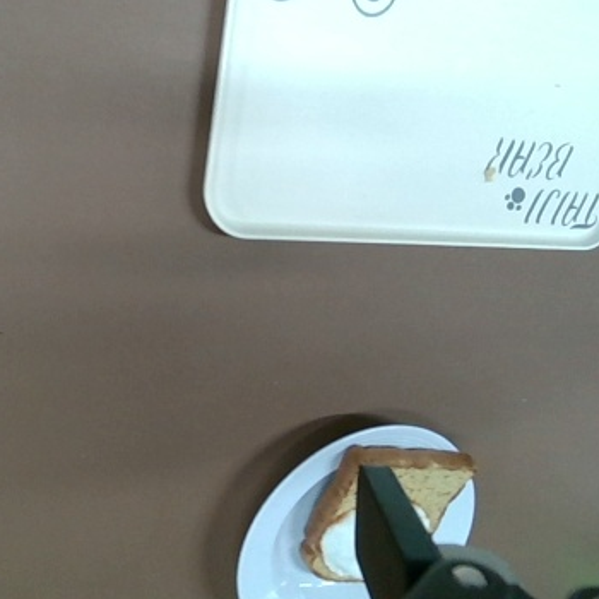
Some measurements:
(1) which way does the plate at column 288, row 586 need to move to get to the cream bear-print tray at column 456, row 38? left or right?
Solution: Right
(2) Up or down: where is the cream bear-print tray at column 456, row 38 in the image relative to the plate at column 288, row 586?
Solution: Up
